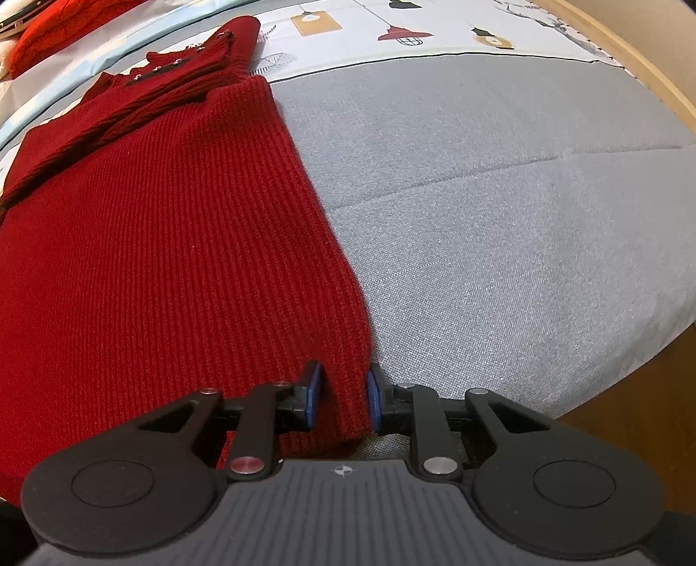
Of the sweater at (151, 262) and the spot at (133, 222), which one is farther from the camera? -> The spot at (133, 222)
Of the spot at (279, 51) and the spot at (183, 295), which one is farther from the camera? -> The spot at (279, 51)
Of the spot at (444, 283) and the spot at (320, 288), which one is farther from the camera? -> The spot at (444, 283)
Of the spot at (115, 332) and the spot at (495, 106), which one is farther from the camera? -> The spot at (495, 106)
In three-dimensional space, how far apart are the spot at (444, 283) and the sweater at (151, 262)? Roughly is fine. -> 18 cm
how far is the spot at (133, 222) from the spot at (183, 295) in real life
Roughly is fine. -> 10 cm
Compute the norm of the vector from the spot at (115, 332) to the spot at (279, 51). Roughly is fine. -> 38 cm
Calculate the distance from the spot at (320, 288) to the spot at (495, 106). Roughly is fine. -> 26 cm
